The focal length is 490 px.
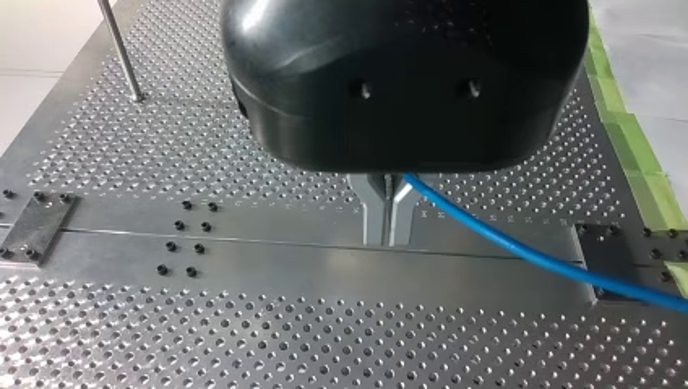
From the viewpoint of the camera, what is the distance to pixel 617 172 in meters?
0.626

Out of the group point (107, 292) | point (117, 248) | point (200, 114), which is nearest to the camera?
point (107, 292)

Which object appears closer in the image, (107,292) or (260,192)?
(107,292)

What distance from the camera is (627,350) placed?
0.470 m

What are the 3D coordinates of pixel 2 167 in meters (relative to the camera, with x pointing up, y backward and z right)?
(0.052, -0.610, -0.429)

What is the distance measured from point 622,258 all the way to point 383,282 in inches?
10.32

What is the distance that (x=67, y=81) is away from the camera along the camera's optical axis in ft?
2.383

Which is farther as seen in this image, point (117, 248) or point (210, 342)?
point (117, 248)

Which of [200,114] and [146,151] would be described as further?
[200,114]

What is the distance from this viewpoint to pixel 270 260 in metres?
0.530

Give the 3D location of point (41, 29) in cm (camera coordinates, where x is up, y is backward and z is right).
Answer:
(61.7, -168.8, -105.5)

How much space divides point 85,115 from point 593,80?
2.424ft

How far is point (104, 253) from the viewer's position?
530 mm

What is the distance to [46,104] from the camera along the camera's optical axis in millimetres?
692

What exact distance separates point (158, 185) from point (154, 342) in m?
0.208

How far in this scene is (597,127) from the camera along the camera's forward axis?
2.243 feet

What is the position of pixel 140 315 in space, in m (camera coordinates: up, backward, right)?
(-0.103, -0.484, -0.205)

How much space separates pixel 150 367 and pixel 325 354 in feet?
0.524

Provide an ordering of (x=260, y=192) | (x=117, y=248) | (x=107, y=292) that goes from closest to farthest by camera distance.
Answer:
(x=107, y=292), (x=117, y=248), (x=260, y=192)

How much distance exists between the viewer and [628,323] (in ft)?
1.608

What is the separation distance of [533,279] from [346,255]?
19.9 centimetres

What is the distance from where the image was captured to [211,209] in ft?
1.878

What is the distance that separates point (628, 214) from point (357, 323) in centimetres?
35.1
